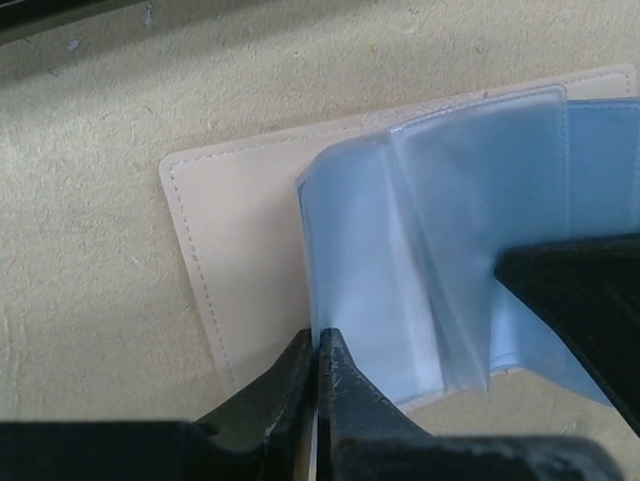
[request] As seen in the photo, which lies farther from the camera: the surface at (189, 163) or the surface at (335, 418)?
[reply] The surface at (189, 163)
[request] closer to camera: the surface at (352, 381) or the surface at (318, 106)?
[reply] The surface at (352, 381)
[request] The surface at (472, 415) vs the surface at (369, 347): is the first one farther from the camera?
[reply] Yes
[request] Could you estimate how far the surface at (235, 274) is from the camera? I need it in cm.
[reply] Approx. 14.6 cm
